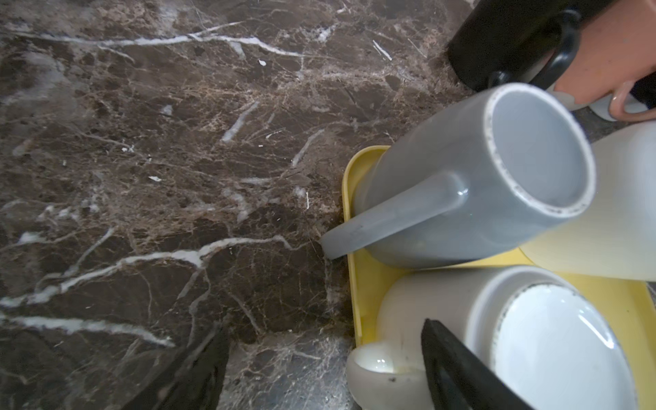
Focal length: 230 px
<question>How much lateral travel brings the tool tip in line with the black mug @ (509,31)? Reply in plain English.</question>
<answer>Seen from the wrist camera, the black mug @ (509,31) is offset from the fingertips by 0.159m to the right.</answer>
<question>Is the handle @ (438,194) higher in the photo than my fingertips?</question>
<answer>Yep.</answer>
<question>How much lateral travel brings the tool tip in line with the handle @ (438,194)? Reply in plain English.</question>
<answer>Seen from the wrist camera, the handle @ (438,194) is offset from the fingertips by 0.045m to the right.</answer>
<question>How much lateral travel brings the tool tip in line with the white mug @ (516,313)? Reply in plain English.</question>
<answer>Seen from the wrist camera, the white mug @ (516,313) is offset from the fingertips by 0.075m to the right.</answer>
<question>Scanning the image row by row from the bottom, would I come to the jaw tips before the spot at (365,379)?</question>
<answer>Nope.</answer>
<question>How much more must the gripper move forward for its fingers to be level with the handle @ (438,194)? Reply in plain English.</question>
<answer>The gripper's remaining advance to be level with the handle @ (438,194) is 0.020m.</answer>
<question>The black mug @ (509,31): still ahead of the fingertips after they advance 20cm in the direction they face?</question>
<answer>Nope</answer>
